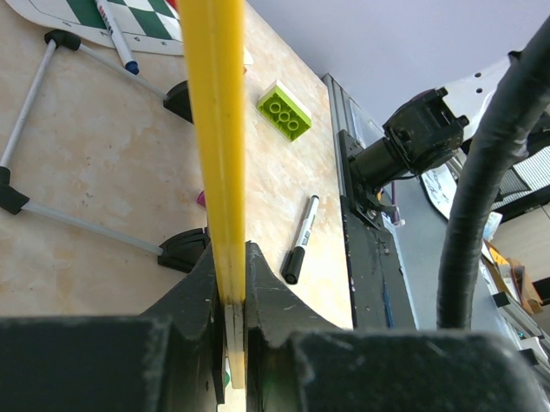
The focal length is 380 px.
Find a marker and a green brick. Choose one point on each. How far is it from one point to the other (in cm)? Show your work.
Marker: at (108, 15), depth ≈ 31.5 cm
Green brick: at (282, 107), depth ≈ 45.4 cm
Gap across the image ≈ 17.0 cm
Depth gap = 45.4 - 31.5 = 13.9 cm
Total distance = √(gap across the image² + depth gap²) = √(17.0² + 13.9²) = 22.0 cm
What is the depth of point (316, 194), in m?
0.45
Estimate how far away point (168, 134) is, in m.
0.31
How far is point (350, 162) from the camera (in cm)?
56.0
